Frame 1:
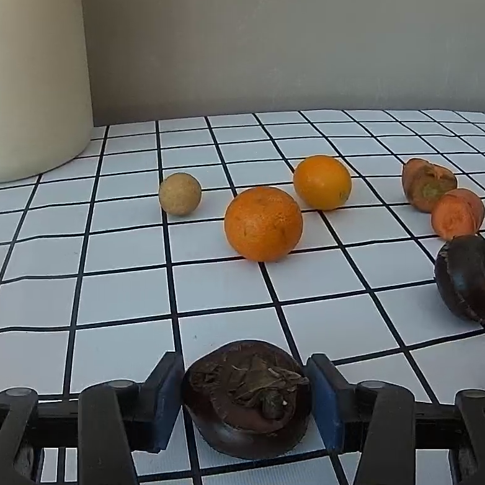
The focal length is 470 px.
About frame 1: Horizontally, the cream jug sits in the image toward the left.
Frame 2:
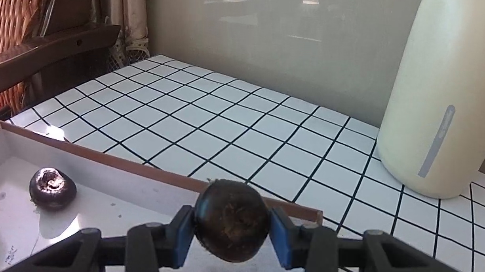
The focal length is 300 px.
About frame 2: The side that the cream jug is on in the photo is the right.
